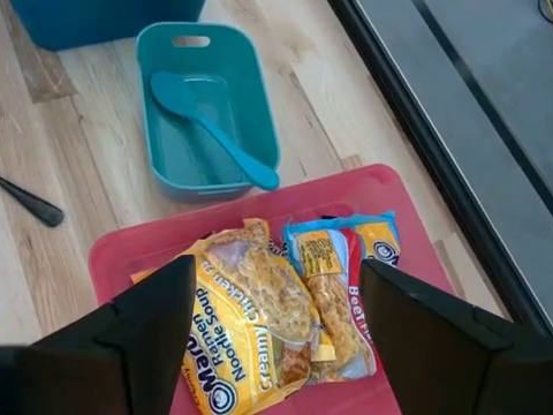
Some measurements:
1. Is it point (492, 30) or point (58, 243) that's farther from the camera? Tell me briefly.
Point (492, 30) is further.
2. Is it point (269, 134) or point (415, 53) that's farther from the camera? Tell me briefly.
Point (415, 53) is further.
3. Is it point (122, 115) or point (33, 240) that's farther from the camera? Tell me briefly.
Point (122, 115) is further.
